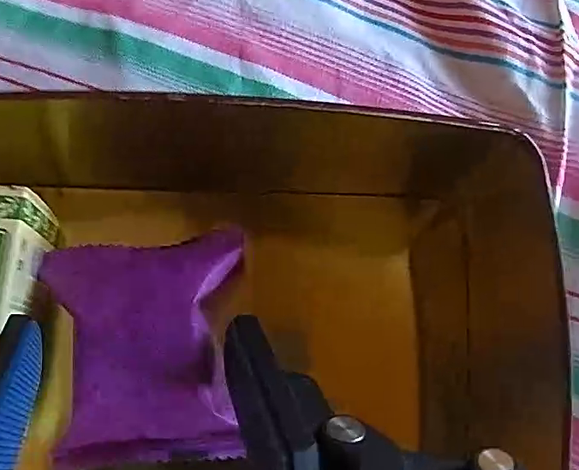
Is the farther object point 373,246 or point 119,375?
point 373,246

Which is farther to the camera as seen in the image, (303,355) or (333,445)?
(303,355)

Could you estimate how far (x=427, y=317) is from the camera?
160 millimetres

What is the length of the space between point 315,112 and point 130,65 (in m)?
0.09

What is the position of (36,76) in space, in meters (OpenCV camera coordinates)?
(-0.088, -0.056, 0.164)

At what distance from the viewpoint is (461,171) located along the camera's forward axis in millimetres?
139

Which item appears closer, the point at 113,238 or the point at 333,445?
the point at 333,445

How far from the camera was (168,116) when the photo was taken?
0.389 feet

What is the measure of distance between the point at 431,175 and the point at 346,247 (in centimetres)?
3.5

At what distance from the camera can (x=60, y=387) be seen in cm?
13.6

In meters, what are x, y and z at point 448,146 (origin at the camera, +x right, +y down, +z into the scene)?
(0.041, -0.021, 0.128)

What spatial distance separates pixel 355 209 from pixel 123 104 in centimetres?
8.1

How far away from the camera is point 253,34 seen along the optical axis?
18.1cm

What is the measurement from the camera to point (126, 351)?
12.2cm

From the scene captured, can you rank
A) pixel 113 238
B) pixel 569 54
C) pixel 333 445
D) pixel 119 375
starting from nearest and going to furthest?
pixel 333 445, pixel 119 375, pixel 113 238, pixel 569 54

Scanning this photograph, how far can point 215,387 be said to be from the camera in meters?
0.12

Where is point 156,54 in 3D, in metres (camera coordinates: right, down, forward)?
(-0.045, -0.063, 0.173)

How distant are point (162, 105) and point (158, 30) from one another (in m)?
0.08

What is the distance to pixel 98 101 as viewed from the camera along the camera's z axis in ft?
0.36

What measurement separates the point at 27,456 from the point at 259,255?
9.1cm

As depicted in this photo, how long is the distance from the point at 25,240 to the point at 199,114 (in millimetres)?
55

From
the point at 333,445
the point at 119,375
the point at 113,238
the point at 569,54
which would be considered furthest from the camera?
the point at 569,54

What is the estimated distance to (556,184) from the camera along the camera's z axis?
17.0 centimetres
